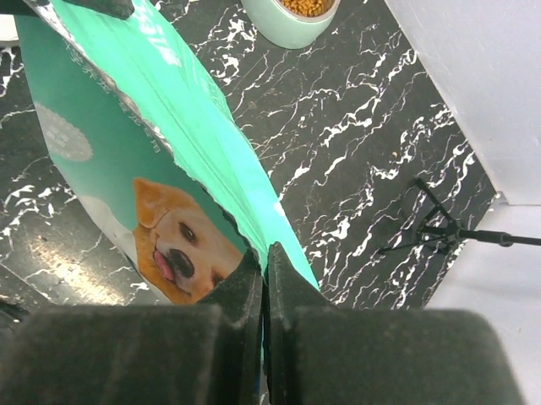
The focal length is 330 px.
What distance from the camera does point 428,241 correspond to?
24.17 inches

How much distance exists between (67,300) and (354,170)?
1.523ft

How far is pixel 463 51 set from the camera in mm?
576

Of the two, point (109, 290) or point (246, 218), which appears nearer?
point (246, 218)

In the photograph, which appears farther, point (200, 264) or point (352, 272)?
point (352, 272)

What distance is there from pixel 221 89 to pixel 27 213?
0.948 feet

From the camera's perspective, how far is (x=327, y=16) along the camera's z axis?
484 millimetres

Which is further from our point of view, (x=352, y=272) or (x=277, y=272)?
(x=352, y=272)

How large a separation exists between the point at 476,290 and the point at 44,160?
2.441 ft

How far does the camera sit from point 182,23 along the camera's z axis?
446mm

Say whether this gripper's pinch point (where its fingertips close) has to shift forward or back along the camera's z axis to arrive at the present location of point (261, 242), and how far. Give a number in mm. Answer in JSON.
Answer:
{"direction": "back", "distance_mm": 26}

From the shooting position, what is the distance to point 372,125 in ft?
1.92

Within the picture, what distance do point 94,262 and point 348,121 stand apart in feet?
1.45

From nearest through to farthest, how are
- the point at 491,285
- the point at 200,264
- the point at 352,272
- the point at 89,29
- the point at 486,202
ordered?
the point at 89,29 → the point at 200,264 → the point at 352,272 → the point at 491,285 → the point at 486,202

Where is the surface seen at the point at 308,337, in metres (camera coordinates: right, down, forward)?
(0.004, 0.013, 0.033)

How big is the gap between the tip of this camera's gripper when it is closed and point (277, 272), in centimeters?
4.6

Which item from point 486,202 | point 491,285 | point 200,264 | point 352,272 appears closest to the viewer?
point 200,264

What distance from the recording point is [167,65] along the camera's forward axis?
0.12 m

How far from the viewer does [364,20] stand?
575 mm

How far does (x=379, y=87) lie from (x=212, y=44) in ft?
1.00

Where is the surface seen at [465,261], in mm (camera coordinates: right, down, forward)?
(412, 117, 697)

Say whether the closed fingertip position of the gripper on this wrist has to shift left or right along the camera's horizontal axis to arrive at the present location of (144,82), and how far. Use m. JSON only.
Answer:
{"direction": "left", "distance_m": 0.039}

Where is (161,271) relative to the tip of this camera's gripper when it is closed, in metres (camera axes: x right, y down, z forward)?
(-0.077, 0.028, 0.090)

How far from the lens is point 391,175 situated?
60.8 cm

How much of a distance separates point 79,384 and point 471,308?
730 mm

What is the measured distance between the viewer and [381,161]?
598 mm

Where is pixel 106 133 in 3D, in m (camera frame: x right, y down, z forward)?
(-0.089, -0.039, 0.178)
